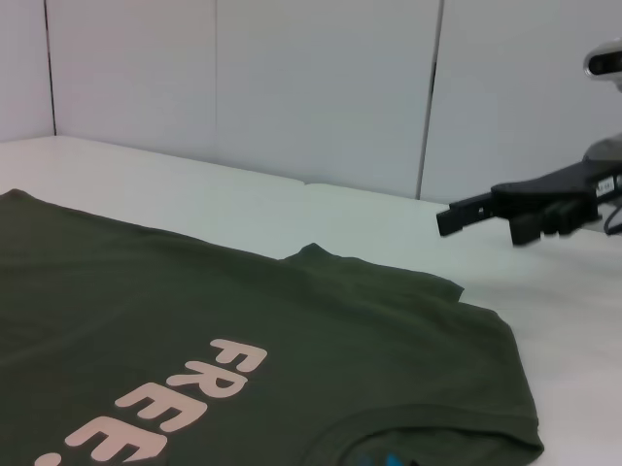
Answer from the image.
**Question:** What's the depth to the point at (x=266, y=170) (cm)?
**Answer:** 94.4

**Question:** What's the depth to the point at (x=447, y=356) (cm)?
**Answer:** 42.5

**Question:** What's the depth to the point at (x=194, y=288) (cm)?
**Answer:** 50.9

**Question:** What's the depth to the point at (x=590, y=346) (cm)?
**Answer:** 46.2

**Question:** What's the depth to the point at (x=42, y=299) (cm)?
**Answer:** 48.0

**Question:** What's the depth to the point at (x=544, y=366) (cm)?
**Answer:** 42.9

